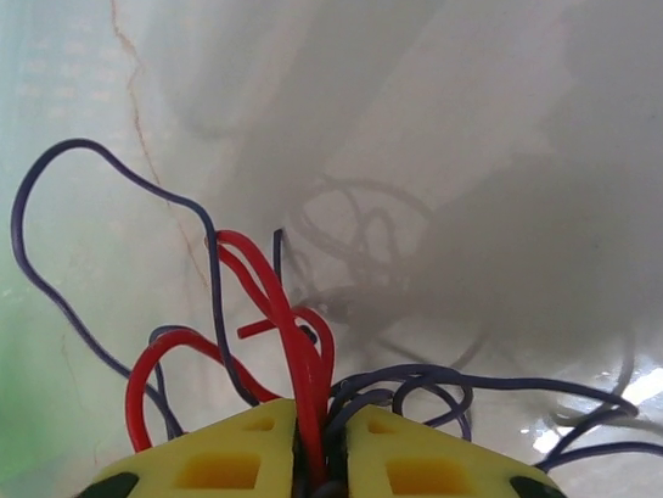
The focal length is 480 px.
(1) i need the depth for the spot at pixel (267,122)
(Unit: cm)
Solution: Somewhere near 11.1 cm.
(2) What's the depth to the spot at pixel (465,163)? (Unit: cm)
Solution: It's about 9.1 cm away.
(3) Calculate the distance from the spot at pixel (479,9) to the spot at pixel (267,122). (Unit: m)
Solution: Estimated: 0.051 m.
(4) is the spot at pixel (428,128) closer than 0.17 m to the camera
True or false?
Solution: true
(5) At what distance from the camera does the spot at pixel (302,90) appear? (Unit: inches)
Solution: The camera is 4.1 in from the spot at pixel (302,90).
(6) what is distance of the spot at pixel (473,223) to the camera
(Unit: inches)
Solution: Looks like 3.7 in.
